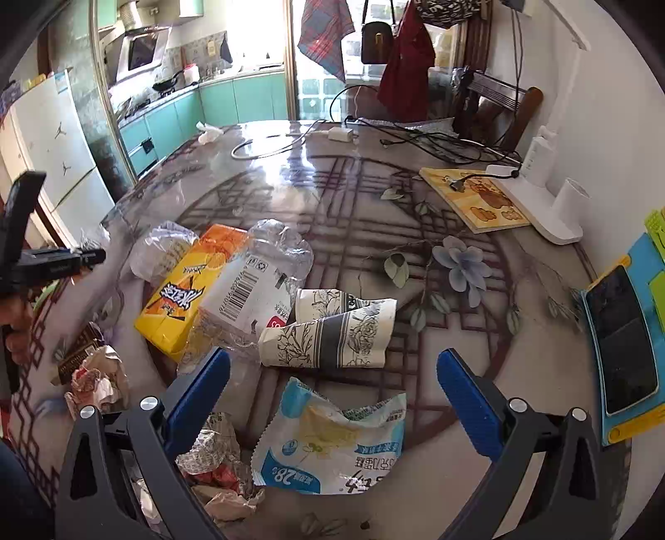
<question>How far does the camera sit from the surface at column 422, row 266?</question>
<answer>Its depth is about 10.0 in.</answer>
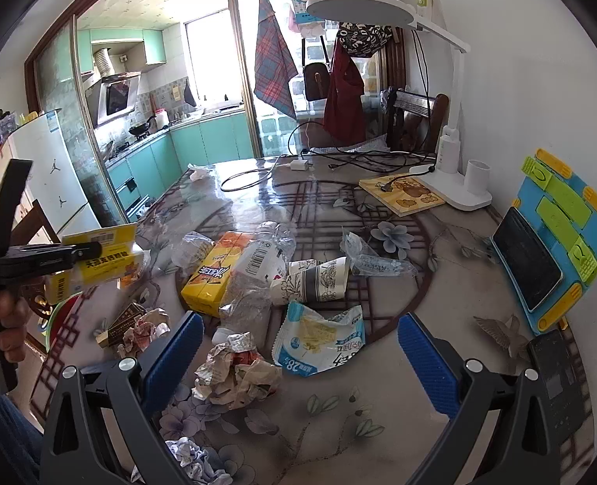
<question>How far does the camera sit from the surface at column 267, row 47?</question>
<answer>Its depth is about 32.8 in.</answer>
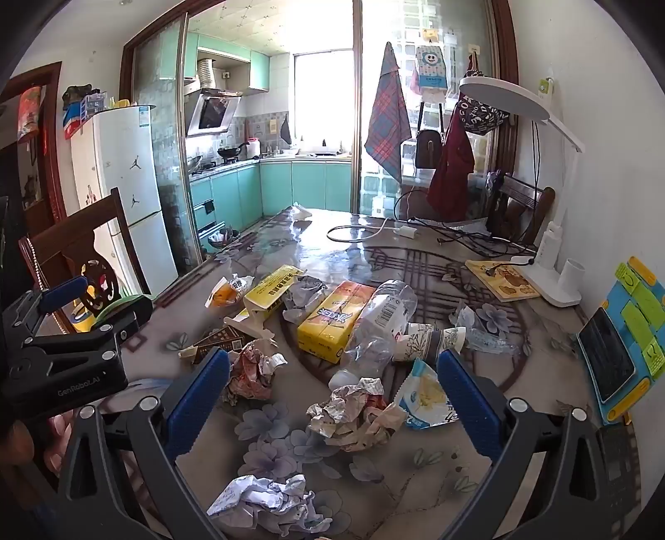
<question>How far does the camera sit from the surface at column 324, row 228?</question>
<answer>Its depth is about 28.0 in.</answer>
